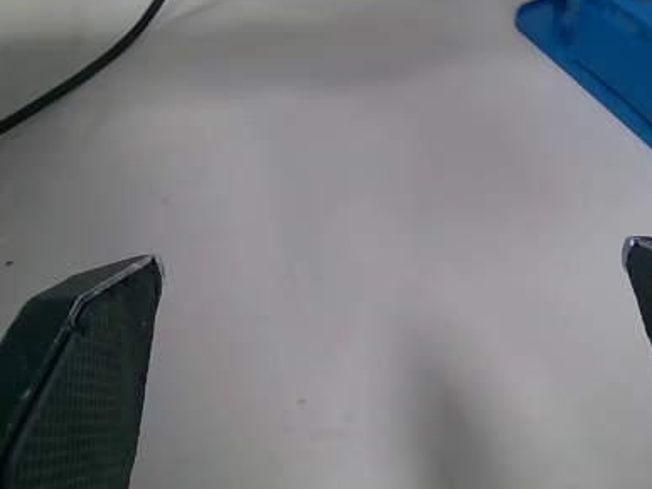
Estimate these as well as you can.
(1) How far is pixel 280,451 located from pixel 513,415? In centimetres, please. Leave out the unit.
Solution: 6.5
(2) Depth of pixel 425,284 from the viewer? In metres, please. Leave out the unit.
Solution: 0.218
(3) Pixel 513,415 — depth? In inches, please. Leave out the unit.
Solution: 7.3
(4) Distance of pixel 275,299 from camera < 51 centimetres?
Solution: yes
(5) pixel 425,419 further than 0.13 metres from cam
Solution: yes
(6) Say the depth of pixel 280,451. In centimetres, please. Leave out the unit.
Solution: 18.3
